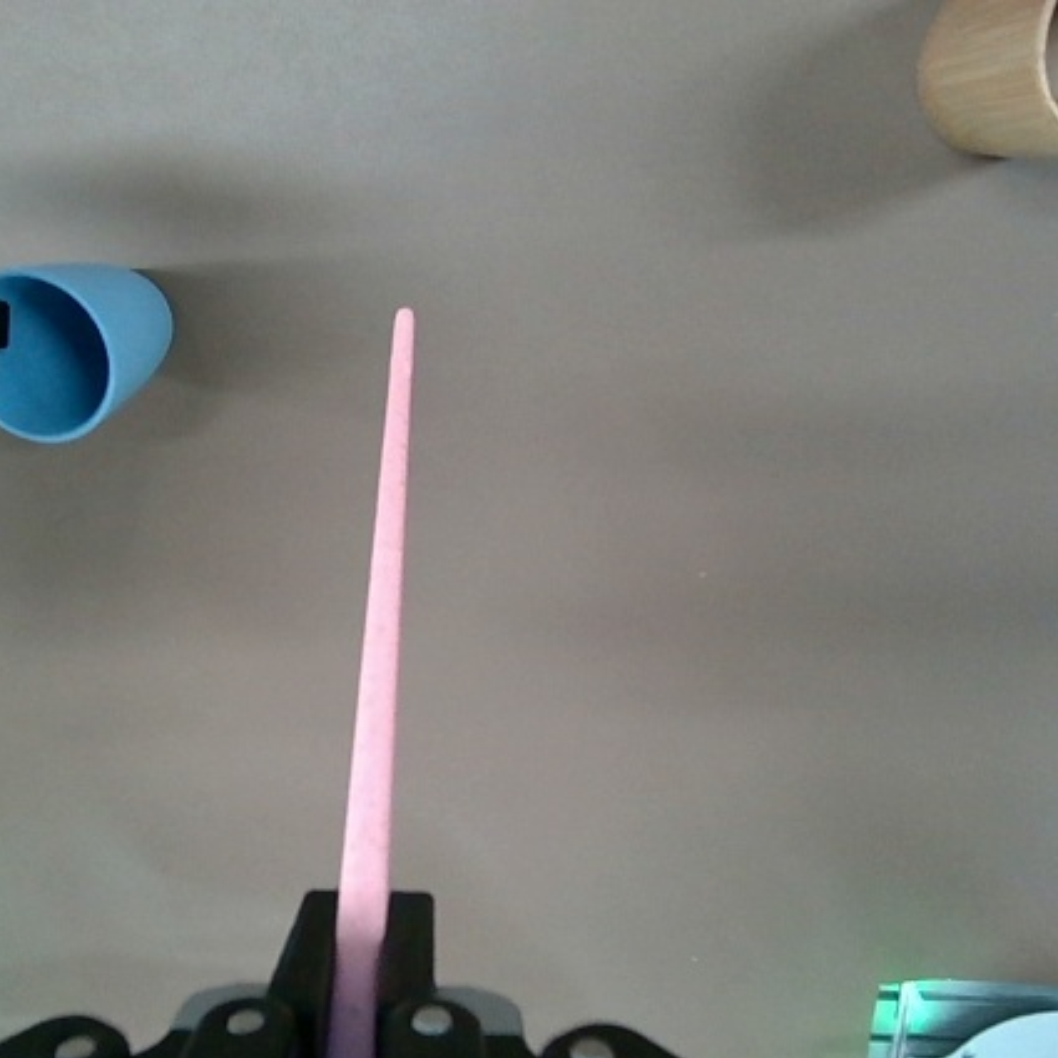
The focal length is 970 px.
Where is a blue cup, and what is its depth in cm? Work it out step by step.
Location: (38, 379)
Opposite edges: (68, 266), (77, 437)
Size in pixels = √((77 − 68)² + (437 − 266)²) = 171 px
Physical size ≈ 7.8 cm
Depth = focal length × physical size / size in pixels = 970 × 7.8 / 171 = 44.2 cm
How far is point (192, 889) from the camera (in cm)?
68.6
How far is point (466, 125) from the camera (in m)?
0.46
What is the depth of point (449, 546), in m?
0.55
